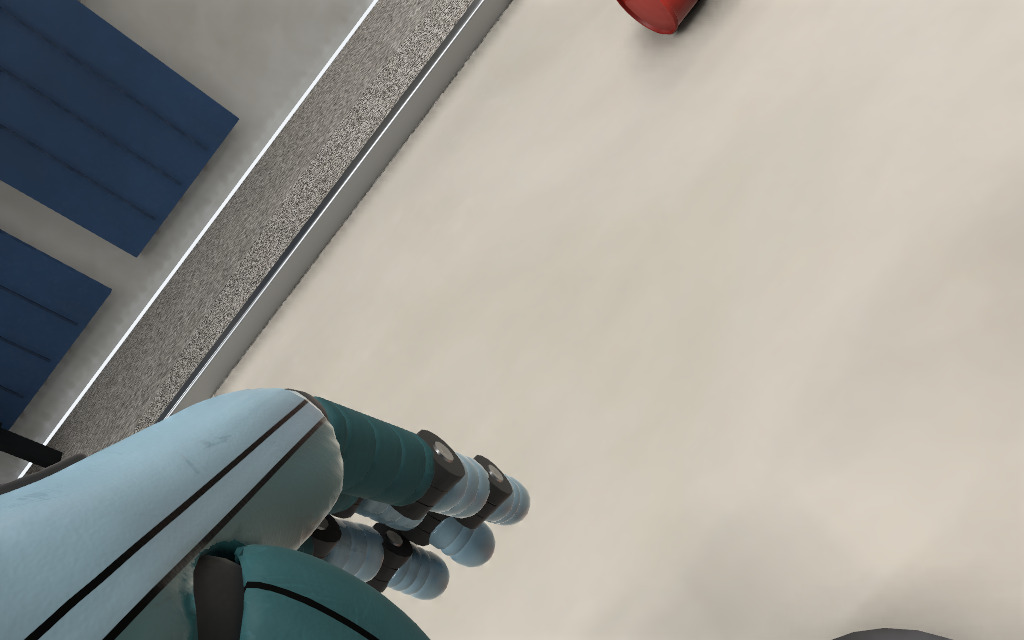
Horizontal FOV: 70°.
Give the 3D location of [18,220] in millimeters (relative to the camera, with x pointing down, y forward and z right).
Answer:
(-767, 5683, -3803)

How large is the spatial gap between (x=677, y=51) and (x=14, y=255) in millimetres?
6436

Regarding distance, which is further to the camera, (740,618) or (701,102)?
(701,102)

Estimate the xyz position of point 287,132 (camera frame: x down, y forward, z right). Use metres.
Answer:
(-1.473, 5.792, -1.763)

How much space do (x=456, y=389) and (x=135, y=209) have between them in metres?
6.155

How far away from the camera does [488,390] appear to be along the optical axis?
47.6 cm

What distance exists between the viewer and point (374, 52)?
5.062 m

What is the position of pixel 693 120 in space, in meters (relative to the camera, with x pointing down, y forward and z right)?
(-0.127, 0.469, 0.115)

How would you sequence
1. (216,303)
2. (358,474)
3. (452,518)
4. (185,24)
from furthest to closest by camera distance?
(185,24)
(216,303)
(452,518)
(358,474)

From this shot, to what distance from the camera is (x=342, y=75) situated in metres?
5.424

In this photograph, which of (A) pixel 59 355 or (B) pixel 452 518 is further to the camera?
(A) pixel 59 355

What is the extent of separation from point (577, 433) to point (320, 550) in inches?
9.86

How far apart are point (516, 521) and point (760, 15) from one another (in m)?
0.418

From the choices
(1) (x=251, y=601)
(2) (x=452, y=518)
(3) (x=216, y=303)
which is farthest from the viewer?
(3) (x=216, y=303)

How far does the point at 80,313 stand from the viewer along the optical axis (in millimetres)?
5955

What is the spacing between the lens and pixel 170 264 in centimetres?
622.5

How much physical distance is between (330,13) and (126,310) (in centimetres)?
300.5

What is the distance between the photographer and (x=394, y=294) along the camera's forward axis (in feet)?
2.163

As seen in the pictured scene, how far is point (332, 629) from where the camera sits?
7.4 centimetres

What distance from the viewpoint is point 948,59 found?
1.137 feet

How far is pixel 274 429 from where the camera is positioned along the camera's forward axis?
0.102 metres

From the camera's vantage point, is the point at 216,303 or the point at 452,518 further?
the point at 216,303

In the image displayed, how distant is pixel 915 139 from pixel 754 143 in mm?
94
